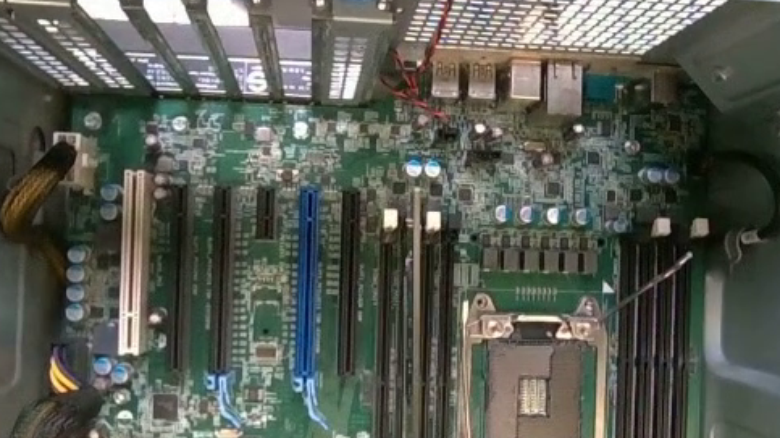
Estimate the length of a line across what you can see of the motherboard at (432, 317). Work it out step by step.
Physical size ≈ 31.4 cm
Edges: (63, 335), (691, 306)
Size in the image = √((691 − 63)² + (335 − 306)²) = 629 px
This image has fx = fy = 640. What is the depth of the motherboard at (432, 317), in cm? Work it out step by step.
Depth = focal length × physical size ÷ size in the image = 640 × 31.4 ÷ 629 = 31.9 cm
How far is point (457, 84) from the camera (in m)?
0.306
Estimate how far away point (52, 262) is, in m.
0.298
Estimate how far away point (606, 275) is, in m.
0.327
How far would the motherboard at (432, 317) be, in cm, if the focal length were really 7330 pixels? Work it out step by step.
Depth = focal length × physical size ÷ size in the image = 7330 × 31.4 ÷ 629 = 365.9 cm
